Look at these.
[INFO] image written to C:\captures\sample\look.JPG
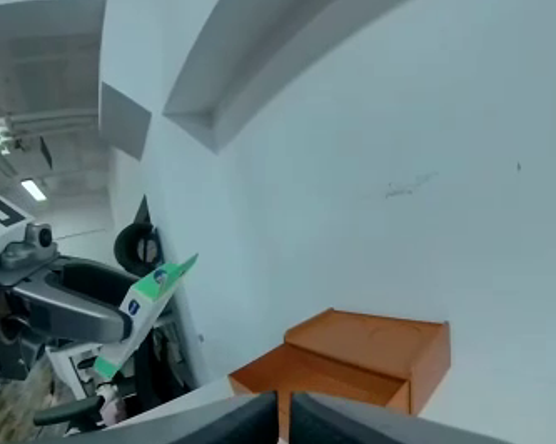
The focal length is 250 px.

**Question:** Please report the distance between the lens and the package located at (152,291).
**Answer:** ~17.4 centimetres

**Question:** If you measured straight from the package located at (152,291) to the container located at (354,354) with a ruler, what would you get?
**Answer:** ~29.6 centimetres

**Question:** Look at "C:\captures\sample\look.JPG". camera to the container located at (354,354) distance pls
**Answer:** ~32.8 centimetres

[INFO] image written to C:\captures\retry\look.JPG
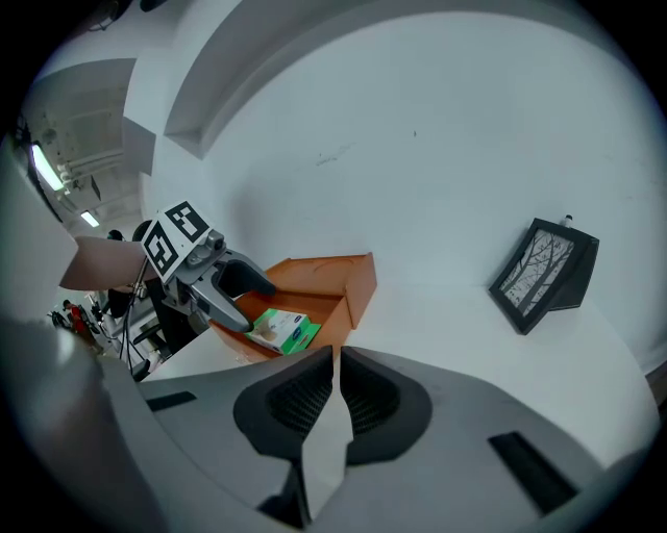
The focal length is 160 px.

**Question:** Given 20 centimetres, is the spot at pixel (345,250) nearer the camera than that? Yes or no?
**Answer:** no

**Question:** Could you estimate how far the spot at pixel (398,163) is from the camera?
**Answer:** ~24.3 centimetres

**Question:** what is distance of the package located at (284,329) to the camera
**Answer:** ~24.7 centimetres

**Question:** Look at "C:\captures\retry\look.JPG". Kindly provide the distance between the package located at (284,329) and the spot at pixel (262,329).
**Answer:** ~4.7 centimetres

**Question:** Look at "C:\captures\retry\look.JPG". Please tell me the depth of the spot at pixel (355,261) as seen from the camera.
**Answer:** ~32.8 centimetres

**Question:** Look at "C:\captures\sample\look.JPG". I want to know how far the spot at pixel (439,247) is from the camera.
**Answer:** ~34.9 centimetres

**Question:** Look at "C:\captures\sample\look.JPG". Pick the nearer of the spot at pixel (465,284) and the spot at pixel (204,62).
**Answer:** the spot at pixel (465,284)

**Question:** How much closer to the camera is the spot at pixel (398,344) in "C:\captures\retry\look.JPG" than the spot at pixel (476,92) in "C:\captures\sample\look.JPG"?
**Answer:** 8.4 centimetres

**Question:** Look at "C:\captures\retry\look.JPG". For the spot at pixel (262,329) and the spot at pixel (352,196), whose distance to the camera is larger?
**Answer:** the spot at pixel (352,196)

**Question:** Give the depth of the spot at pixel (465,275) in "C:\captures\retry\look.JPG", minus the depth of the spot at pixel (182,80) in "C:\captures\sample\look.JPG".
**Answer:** -42.0 centimetres

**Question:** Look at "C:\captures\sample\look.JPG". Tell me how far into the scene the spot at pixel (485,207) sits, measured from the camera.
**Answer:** ~29.4 centimetres

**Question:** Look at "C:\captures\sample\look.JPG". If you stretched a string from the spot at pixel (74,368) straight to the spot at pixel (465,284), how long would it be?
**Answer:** ~160.1 centimetres

